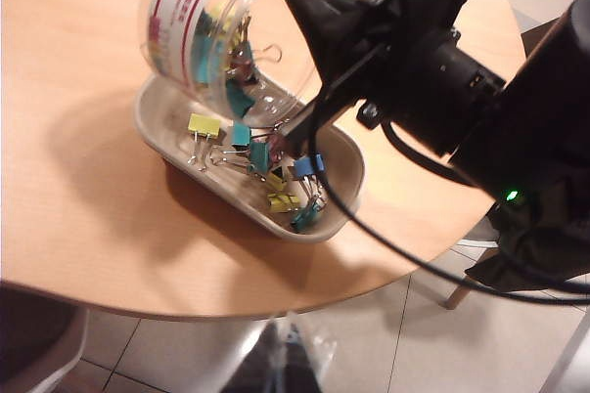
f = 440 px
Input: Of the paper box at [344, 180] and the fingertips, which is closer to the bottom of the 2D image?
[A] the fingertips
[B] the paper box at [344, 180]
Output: [A] the fingertips
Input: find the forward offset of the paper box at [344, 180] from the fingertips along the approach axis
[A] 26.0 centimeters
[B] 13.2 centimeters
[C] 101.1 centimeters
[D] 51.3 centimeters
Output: [A] 26.0 centimeters
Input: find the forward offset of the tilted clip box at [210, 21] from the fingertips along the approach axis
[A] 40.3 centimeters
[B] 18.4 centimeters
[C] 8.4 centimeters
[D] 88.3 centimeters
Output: [B] 18.4 centimeters
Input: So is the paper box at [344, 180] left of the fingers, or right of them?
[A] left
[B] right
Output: [B] right
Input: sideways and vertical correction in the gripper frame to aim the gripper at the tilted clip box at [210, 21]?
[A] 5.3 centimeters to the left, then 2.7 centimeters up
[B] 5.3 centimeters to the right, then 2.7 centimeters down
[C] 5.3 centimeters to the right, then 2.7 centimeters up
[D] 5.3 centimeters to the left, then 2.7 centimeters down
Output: [A] 5.3 centimeters to the left, then 2.7 centimeters up
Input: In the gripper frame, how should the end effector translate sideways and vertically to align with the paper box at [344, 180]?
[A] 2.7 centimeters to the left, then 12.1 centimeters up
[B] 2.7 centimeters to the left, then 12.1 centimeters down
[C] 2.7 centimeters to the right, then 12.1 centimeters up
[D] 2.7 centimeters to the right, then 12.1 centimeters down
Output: [D] 2.7 centimeters to the right, then 12.1 centimeters down
